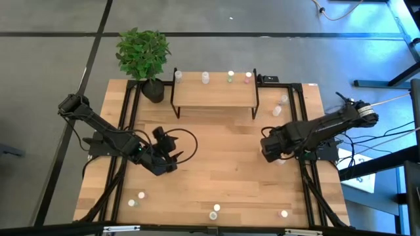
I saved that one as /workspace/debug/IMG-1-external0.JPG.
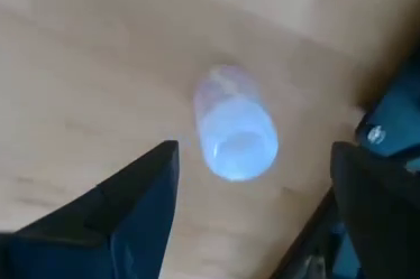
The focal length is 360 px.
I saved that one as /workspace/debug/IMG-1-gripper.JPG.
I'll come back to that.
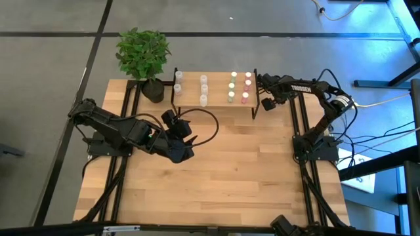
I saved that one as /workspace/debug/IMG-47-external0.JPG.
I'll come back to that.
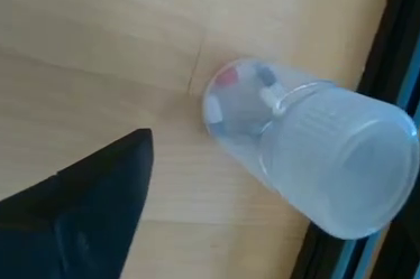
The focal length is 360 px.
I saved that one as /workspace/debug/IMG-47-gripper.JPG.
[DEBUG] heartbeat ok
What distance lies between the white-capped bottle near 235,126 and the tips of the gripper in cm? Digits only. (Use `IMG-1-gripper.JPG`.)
4.3

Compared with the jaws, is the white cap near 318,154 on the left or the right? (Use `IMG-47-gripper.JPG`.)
right

